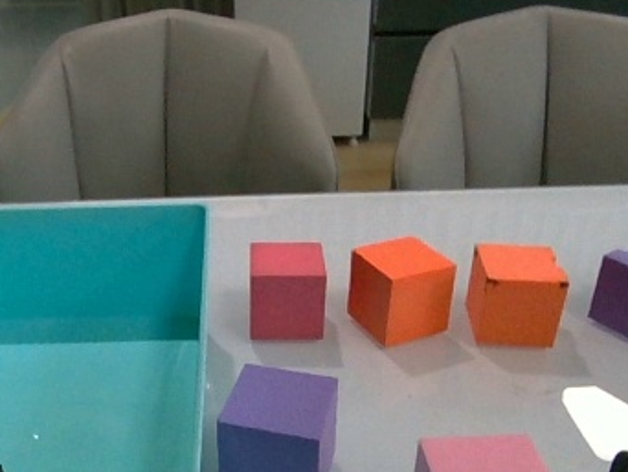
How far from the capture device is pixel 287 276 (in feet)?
1.82

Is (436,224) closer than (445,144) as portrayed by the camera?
Yes

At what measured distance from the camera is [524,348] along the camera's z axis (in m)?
0.59

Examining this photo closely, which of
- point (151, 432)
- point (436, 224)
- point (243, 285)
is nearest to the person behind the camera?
point (151, 432)

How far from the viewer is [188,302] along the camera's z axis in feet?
1.95

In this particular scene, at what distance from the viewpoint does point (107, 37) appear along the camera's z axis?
103.7 centimetres

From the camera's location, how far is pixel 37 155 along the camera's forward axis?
97.0cm

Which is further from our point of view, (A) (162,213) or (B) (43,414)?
(A) (162,213)

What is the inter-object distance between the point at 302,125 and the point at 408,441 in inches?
22.32

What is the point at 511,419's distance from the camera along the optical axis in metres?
0.51

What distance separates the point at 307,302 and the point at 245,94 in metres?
0.53

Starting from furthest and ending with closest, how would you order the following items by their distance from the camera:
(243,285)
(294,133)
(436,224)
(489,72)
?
(489,72) > (294,133) > (436,224) > (243,285)

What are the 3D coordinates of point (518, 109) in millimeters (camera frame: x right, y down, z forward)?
(281, -174, 1084)

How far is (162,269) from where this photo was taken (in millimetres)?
580

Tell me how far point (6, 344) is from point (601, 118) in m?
0.87

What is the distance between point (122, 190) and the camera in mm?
1052

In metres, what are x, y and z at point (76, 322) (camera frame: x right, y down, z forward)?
(-0.196, 0.071, 0.583)

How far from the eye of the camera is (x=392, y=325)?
1.871 ft

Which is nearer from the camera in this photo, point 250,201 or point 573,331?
point 573,331

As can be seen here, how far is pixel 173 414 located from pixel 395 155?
1.935 ft

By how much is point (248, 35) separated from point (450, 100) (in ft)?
0.96

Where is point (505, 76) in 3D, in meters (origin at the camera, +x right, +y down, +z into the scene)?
(0.261, -0.218, 1.078)

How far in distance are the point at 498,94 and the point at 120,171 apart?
541 millimetres
